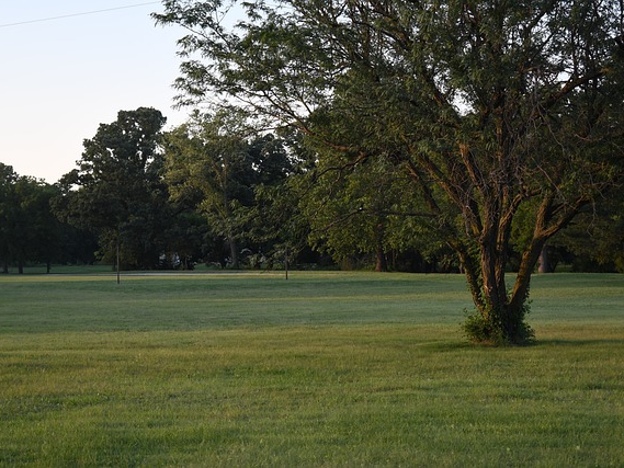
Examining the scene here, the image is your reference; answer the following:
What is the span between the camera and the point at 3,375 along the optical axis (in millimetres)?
14632

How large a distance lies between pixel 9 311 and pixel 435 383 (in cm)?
2561

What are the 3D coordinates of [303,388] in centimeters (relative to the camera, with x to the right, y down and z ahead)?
(-12, 208, 1284)

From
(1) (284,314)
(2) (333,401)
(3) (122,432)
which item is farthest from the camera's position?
(1) (284,314)

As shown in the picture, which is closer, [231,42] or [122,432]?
[122,432]

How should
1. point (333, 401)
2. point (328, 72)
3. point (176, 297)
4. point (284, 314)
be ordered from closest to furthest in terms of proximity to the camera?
point (333, 401)
point (328, 72)
point (284, 314)
point (176, 297)

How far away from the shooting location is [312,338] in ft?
73.8

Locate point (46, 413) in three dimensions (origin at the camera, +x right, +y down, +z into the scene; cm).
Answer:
(-301, 204, 1081)

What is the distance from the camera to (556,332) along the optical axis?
930 inches

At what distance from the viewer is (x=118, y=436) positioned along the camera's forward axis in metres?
9.26

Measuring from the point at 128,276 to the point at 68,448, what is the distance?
232 ft

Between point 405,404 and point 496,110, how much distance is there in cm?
710

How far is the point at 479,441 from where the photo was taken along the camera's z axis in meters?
8.94

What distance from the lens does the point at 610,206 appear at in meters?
19.0

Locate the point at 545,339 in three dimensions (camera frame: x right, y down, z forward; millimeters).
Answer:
(5164, 2327, 21170)

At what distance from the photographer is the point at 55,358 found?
17.3 metres

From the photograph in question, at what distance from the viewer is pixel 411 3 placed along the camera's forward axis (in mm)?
16719

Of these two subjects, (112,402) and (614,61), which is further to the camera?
(614,61)

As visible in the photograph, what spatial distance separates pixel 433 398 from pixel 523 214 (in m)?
50.0

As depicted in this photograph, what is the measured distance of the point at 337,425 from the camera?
9792mm

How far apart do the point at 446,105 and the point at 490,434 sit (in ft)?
27.5

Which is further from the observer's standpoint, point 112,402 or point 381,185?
point 381,185

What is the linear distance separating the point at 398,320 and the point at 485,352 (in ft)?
39.8
